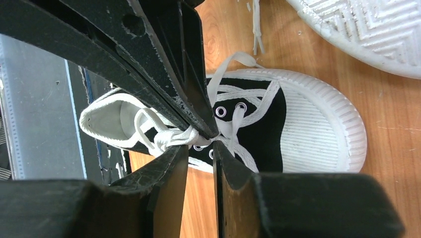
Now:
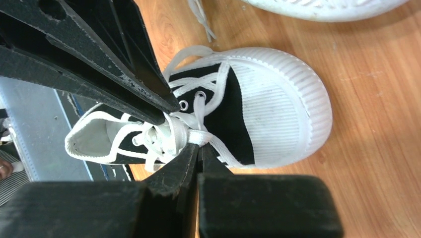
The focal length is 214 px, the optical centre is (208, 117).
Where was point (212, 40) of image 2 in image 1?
[257, 54]
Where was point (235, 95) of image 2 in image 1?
[278, 116]
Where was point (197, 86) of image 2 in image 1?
[241, 97]
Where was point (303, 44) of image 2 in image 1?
[349, 83]
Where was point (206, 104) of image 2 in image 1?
[245, 116]
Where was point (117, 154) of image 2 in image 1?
[137, 143]
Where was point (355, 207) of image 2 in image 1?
out of view
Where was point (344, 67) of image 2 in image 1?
[385, 116]
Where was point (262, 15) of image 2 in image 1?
[317, 45]
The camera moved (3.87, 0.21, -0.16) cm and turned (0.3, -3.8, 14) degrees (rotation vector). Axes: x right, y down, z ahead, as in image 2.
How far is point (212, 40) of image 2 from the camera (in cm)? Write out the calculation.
In image 1: (257, 54)
Lens distortion: small
Corrected for the turn = (257, 54) rotated by (-0.3, 3.8, -14) degrees = (255, 42)
Parallax in x = 255 - 212 = 43 px
Pixels from centre = 255 - 208 = 47 px
Depth = (focal length * move right - pixels from centre * move ahead) / parallax = (214 * 3.87 - 47 * (-0.16)) / 43 = (828.18 - (-7.52)) / 43 = 835.7 / 43 = 19.4 cm
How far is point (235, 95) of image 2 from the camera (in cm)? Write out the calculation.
In image 1: (278, 116)
Lens distortion: small
Corrected for the turn = (278, 116) rotated by (-0.3, 3.8, -14) degrees = (292, 98)
Parallax in x = 292 - 235 = 57 px
Pixels from centre = 292 - 208 = 84 px
Depth = (focal length * move right - pixels from centre * move ahead) / parallax = (214 * 3.87 - 84 * (-0.16)) / 57 = (828.18 - (-13.44)) / 57 = 841.62 / 57 = 14.8 cm
